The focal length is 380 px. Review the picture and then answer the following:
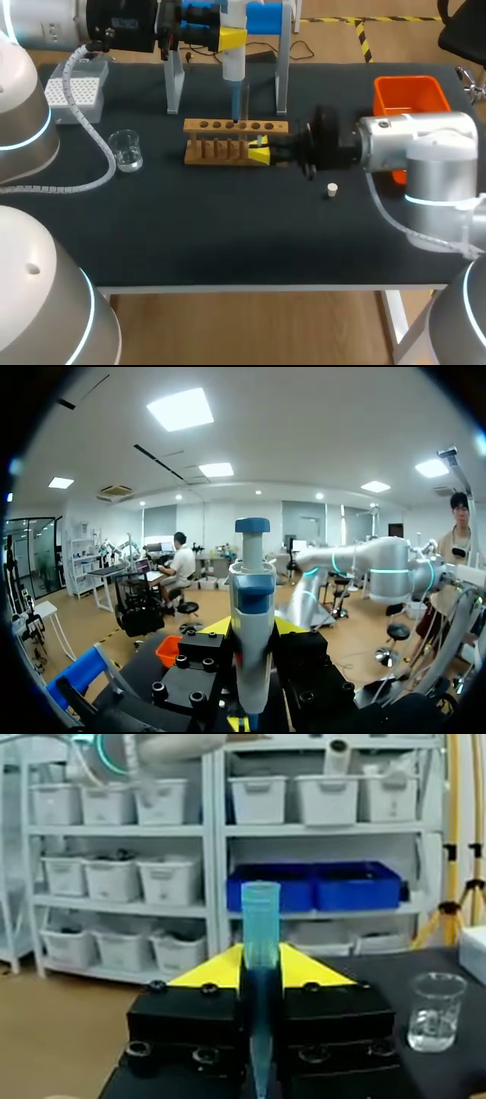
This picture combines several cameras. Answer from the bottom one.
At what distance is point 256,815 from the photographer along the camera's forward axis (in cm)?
181.6

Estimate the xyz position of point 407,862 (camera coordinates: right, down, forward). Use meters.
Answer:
(1.037, -0.302, 2.232)

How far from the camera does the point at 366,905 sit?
177.6 cm

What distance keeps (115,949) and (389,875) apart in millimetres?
1558

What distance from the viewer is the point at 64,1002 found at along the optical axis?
1.967 meters

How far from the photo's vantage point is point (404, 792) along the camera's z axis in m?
1.632

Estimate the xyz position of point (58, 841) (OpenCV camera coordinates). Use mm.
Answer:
(-1311, -464, 2438)

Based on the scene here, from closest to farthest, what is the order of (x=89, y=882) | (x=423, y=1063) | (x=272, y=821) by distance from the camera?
(x=423, y=1063)
(x=272, y=821)
(x=89, y=882)

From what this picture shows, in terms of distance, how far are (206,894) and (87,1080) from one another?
1144 millimetres

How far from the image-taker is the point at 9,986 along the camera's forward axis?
6.687 ft

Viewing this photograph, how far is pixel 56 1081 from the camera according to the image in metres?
1.328

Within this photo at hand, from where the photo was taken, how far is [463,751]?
6.390 ft

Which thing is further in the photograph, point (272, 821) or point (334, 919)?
point (334, 919)

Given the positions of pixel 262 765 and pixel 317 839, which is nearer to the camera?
pixel 262 765

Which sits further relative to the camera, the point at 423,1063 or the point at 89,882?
the point at 89,882

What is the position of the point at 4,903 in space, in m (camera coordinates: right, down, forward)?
(-1.529, 0.021, 2.122)

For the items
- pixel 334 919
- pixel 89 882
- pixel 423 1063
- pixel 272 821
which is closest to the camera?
pixel 423 1063

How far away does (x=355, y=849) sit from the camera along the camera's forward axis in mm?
2271

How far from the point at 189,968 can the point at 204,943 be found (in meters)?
0.164

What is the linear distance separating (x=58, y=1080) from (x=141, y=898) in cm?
111.1

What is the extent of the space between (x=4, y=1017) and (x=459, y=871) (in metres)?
2.811

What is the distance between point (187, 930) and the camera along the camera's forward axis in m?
2.262

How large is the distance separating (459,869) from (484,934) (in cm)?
190.9
